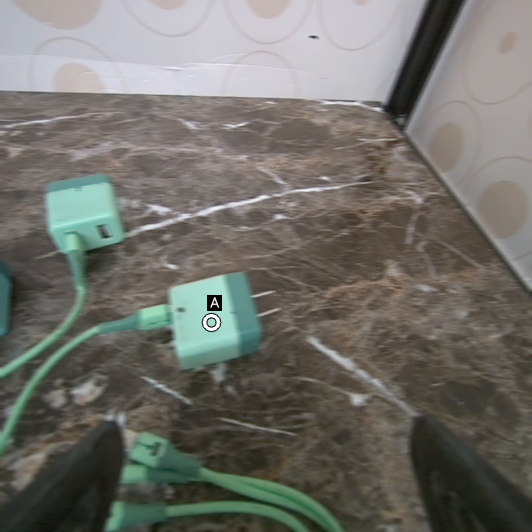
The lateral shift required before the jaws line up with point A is 1.1 inches left.
